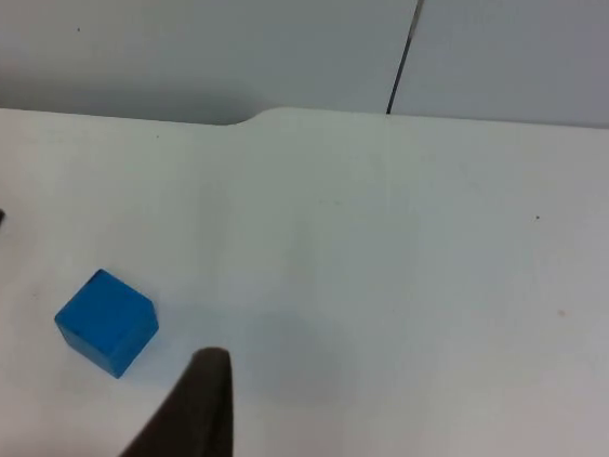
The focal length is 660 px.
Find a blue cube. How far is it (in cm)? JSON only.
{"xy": [106, 322], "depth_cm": 46.7}
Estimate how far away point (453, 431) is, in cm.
48.1
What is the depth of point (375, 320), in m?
0.532
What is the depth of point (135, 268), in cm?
55.5
